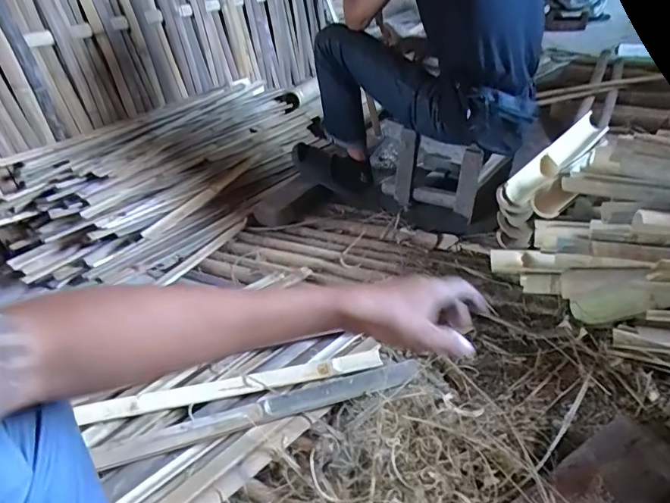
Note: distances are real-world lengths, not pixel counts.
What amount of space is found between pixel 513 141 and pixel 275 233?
76.9 centimetres

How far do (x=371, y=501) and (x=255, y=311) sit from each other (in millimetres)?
532

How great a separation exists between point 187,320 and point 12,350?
118mm

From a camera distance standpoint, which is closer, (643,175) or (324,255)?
(643,175)

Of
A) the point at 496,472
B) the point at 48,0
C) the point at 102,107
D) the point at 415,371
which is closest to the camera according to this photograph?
the point at 496,472

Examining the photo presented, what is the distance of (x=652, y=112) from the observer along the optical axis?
2010 mm

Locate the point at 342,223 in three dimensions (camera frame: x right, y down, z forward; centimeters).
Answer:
(2.7, -9.3, 157.9)

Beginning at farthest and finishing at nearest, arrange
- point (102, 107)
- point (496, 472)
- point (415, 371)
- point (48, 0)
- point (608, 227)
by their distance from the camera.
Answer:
point (102, 107) > point (48, 0) > point (608, 227) > point (415, 371) > point (496, 472)

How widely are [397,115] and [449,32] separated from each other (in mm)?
303

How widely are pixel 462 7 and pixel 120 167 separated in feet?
3.620

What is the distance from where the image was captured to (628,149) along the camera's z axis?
1082 mm

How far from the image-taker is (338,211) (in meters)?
1.630

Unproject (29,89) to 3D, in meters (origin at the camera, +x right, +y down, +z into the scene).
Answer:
(-0.925, -0.492, 1.418)

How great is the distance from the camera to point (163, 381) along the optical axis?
0.973 metres

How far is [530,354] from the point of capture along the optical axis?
1024 mm

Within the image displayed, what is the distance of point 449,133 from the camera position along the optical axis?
134.0cm

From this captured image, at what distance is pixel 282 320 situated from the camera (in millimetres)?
423

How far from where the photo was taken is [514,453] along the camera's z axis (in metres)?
0.812

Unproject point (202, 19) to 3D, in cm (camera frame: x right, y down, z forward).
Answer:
(-65.5, -115.0, 232.0)

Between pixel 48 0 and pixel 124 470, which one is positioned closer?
pixel 124 470

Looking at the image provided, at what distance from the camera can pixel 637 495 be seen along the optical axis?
70.0 centimetres

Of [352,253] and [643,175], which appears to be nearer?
[643,175]

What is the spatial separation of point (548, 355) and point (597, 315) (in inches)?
6.53
